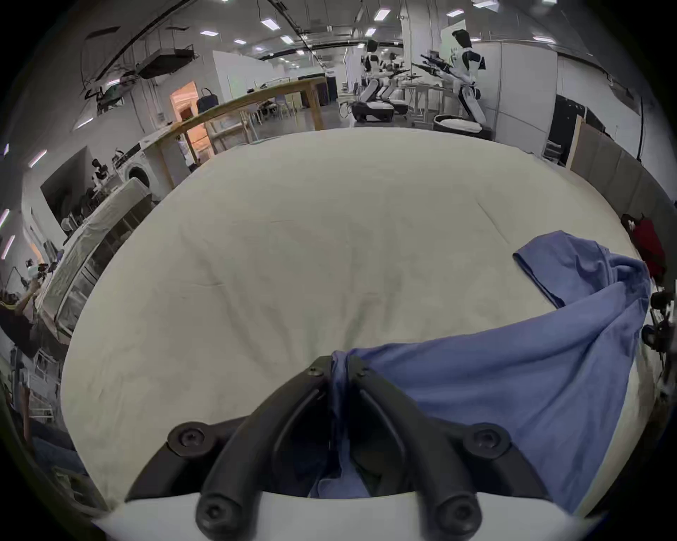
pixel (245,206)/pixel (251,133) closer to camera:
pixel (245,206)
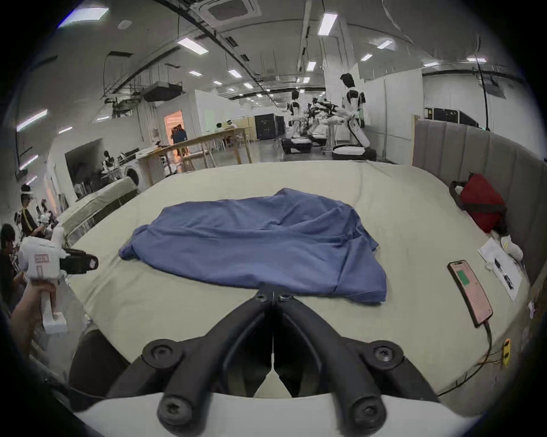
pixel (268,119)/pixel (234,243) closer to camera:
pixel (234,243)
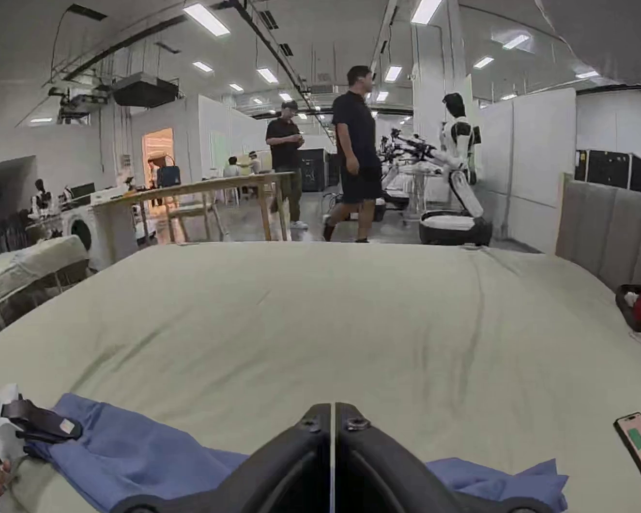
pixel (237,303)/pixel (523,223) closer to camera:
pixel (237,303)
